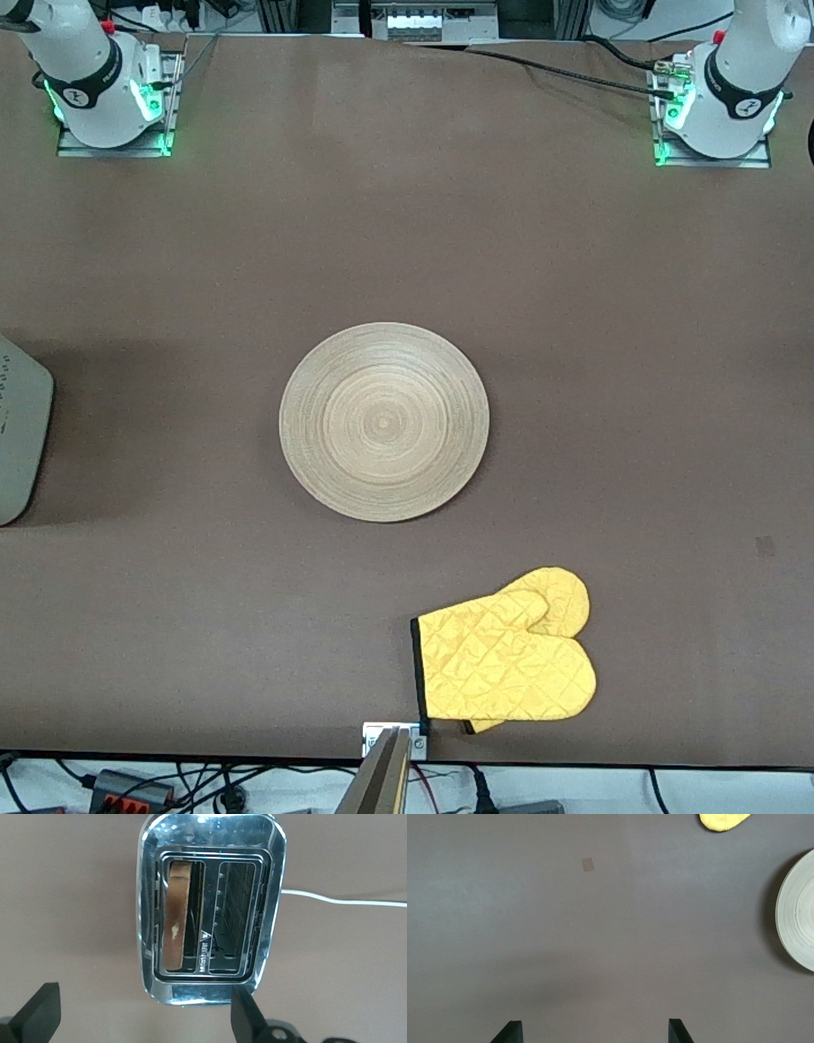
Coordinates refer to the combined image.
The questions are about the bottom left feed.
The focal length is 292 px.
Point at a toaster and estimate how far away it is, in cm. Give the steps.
Pixel: (211, 846)
Edge pixels: (136, 900), (278, 904)
Apparent size = sqrt((278 - 136)^2 + (904 - 900)^2) = 142 px
Real size: about 15.4 cm
Distance = focal length * real size / apparent size = 292 * 15.4 / 142 = 31.7 cm
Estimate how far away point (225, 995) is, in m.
0.360
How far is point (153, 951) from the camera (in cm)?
33.5
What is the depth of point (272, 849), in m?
0.291
